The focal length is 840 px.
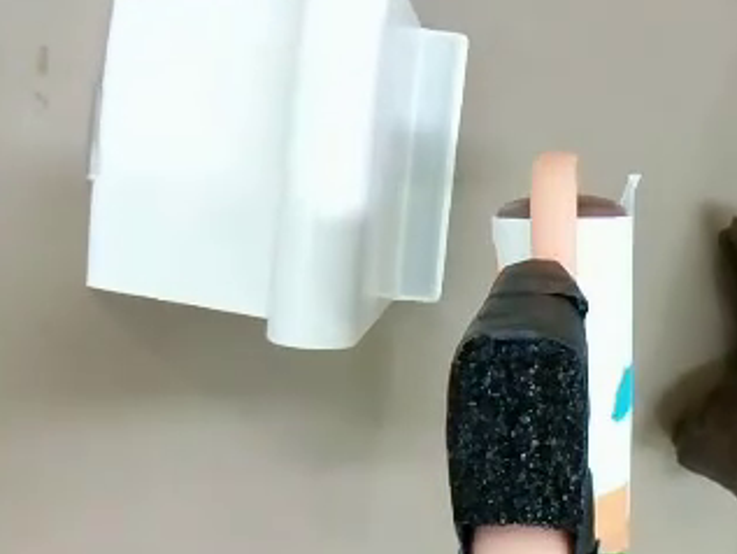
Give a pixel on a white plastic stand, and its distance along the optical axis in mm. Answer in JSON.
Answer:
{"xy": [275, 147], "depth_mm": 249}

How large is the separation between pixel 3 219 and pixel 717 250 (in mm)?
346

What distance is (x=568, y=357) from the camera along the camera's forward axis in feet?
0.340

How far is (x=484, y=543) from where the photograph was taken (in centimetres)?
10.7

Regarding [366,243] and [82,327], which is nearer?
[366,243]

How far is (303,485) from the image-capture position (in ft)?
1.128

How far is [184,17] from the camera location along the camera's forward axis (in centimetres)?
26.9

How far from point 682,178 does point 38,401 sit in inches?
12.49

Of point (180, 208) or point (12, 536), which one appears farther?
point (12, 536)

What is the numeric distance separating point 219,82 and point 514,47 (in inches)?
5.86

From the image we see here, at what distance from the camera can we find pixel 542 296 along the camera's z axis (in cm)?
13.3

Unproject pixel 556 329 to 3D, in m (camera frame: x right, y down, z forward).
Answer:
(0.025, 0.007, 0.109)

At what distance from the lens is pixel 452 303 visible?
0.360m

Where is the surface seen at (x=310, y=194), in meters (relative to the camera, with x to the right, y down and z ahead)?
(-0.016, -0.023, 0.233)

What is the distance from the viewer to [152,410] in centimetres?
31.3

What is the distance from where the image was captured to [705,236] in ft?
1.369

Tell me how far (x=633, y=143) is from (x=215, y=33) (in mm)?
218

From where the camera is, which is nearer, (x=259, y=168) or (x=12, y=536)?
(x=259, y=168)
